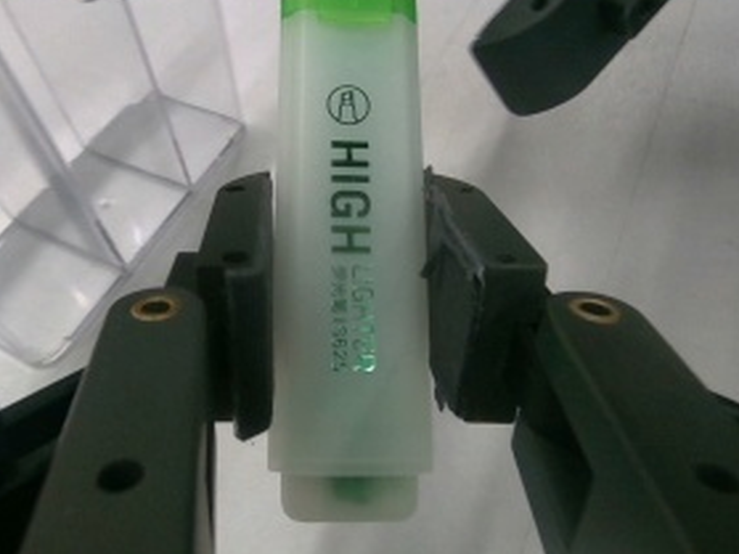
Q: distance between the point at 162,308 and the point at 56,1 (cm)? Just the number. 11.0
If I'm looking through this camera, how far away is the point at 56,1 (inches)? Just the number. 5.1
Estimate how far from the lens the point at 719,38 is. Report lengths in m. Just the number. 0.268
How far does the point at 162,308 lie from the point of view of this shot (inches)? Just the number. 2.5
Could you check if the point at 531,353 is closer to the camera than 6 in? Yes
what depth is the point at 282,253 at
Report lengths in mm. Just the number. 81
